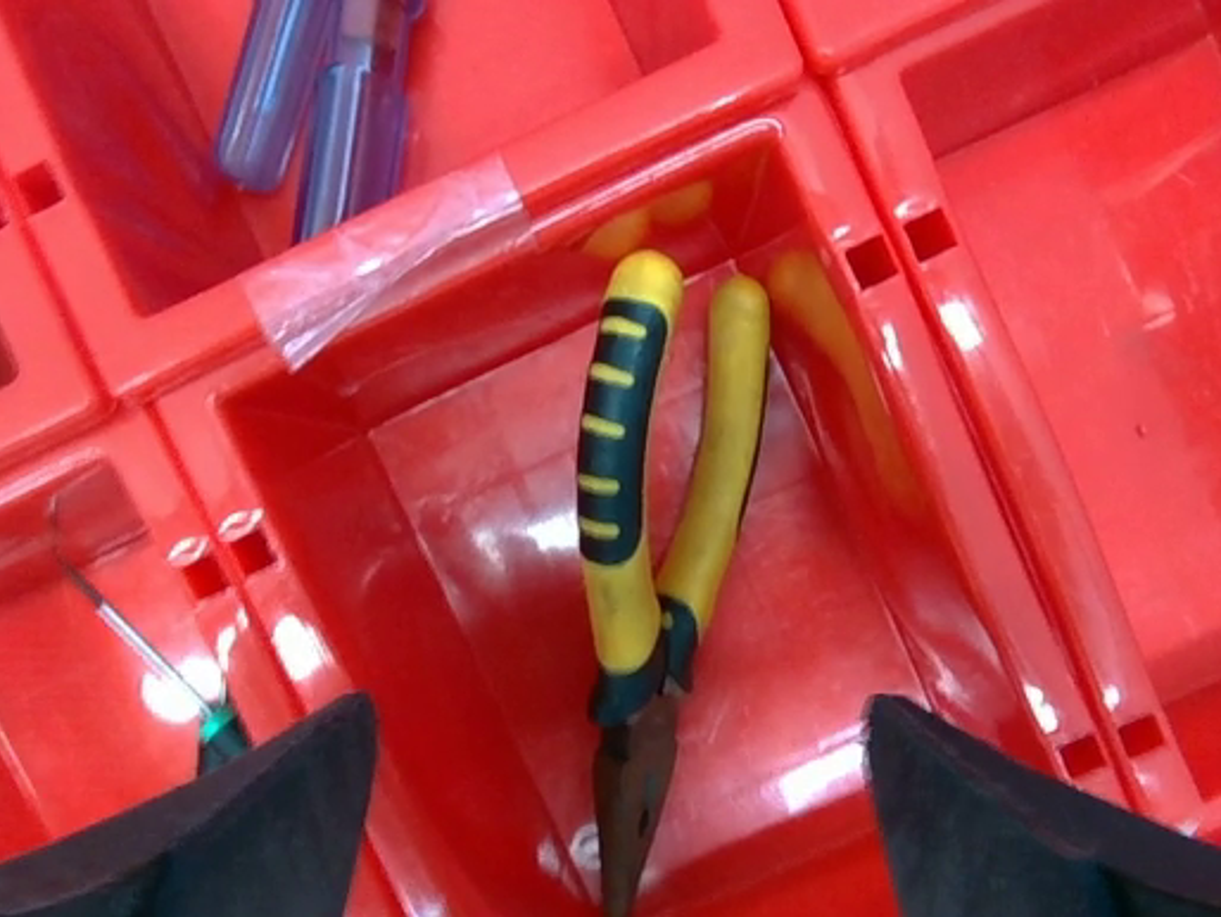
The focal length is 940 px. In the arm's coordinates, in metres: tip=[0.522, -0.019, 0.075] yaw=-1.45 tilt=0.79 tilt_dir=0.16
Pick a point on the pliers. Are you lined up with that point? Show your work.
Pliers: pixel (647, 623)
Where the gripper would land if it went straight down: (628, 675)
Gap right in the image ≈ 0.003 m
Gap up in the image ≈ 0.011 m
Image right, in the arm's axes = (cos(yaw), sin(yaw)) = (cos(-1.45), sin(-1.45)) = (0.121, -0.993)
Image up, in the arm's axes = (-sin(yaw), cos(yaw)) = (0.993, 0.121)
Move = gap right · image right + gap up · image up = 0.003 · (0.121, -0.993) + 0.011 · (0.993, 0.121) = (0.011, -0.002) m
Goal = tip + move = (0.522, -0.019) + (0.011, -0.002) = (0.533, -0.021) m
Length of the move = √(0.011² + (-0.002)²) = 0.011 m
Lined up (within 0.02 m)? 0.011 < 0.02, so yes
